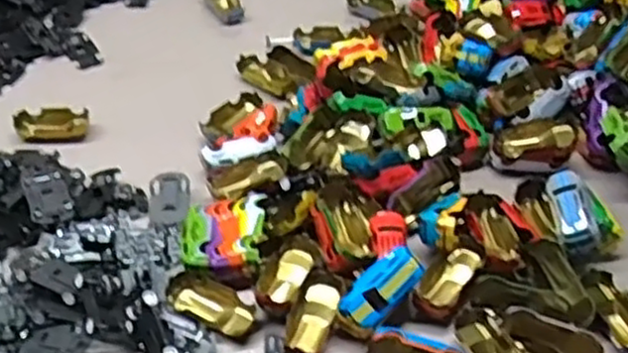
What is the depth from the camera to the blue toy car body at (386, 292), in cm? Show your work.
Edges: (413, 253), (351, 320)
Real size parallel to the image plane: about 6.1 cm
Size in the image = sqrt((413 - 351)^2 + (320 - 253)^2) = 91 px
Focal length: about 750 px
Distance = focal length * real size / size in the image = 750 * 6.1 / 91 = 50.3 cm
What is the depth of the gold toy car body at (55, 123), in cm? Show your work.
Edges: (13, 126), (89, 124)
Real size parallel to the image plane: about 6.8 cm
Size in the image = sqrt((89 - 13)^2 + (126 - 124)^2) = 76 px
Distance = focal length * real size / size in the image = 750 * 6.8 / 76 = 67.1 cm
